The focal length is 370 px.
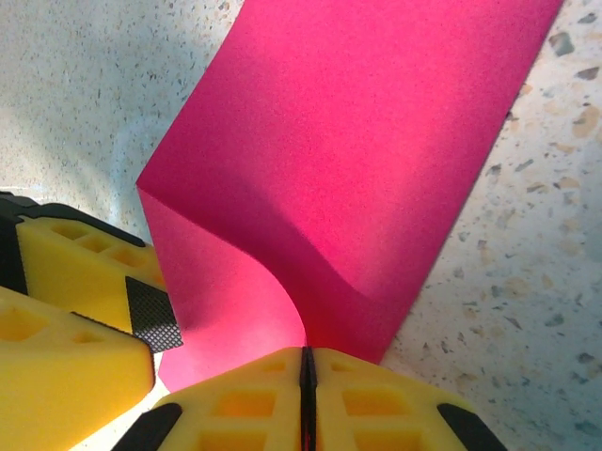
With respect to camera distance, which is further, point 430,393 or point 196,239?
point 196,239

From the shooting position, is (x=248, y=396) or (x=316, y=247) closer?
(x=248, y=396)

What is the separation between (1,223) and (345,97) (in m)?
0.114

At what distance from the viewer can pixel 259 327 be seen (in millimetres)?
106

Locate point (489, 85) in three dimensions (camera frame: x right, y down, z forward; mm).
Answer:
(38, -29, 75)

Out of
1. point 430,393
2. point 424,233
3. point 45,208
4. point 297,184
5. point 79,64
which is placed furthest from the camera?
point 79,64

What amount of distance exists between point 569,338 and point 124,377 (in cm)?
9.6

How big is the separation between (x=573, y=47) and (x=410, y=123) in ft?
0.105

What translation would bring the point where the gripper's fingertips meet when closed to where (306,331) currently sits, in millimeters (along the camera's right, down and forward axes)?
(0, -5, 15)

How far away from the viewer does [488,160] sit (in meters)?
0.078

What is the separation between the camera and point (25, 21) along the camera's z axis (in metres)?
0.300

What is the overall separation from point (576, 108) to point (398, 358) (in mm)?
68

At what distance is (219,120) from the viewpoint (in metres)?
0.128

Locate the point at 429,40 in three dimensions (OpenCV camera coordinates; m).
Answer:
(0.028, -0.042, 0.080)

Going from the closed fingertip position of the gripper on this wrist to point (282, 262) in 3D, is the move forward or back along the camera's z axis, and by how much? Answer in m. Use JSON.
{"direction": "forward", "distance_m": 0.021}

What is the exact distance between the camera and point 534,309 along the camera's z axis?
74 millimetres

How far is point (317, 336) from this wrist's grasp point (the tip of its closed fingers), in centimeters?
1.5

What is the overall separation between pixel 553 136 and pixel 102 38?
22.6 cm

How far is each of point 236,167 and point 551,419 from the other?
4.17 inches

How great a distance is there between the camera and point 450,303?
0.085 meters

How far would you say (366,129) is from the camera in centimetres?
9.3

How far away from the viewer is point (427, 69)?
0.081 metres

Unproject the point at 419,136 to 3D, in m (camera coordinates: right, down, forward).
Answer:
(0.027, -0.021, 0.084)

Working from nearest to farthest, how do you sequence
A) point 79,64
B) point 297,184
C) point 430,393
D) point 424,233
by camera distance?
point 430,393
point 424,233
point 297,184
point 79,64

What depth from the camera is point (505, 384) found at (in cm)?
7.8

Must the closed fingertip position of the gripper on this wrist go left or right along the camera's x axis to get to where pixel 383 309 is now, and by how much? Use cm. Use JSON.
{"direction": "right", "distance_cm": 1.9}
